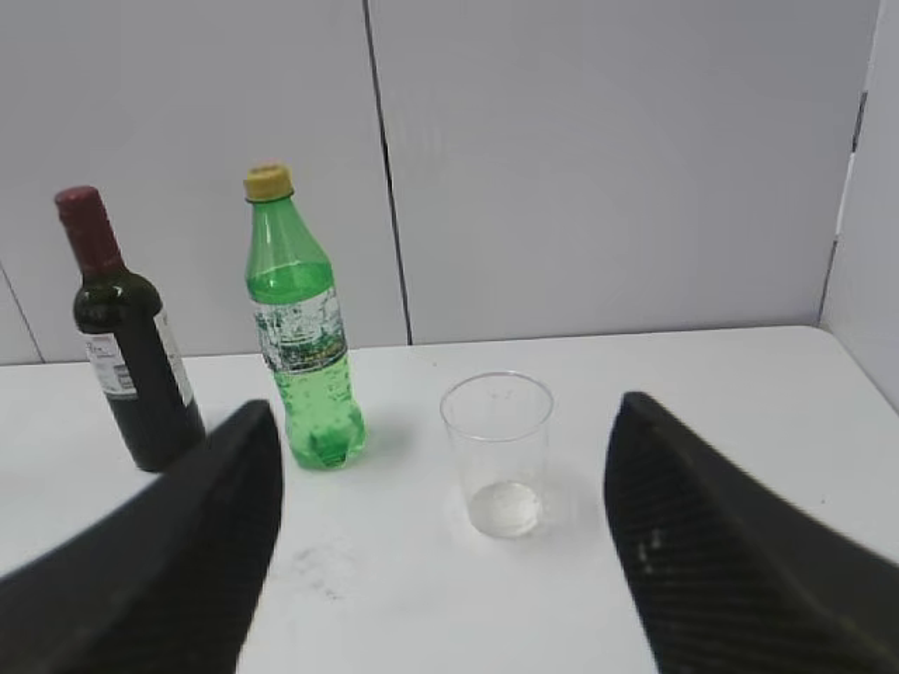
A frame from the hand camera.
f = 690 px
sideways alignment to the bottle at (120, 315): 223 millimeters left
sideways alignment to the cup: 39 millimeters right
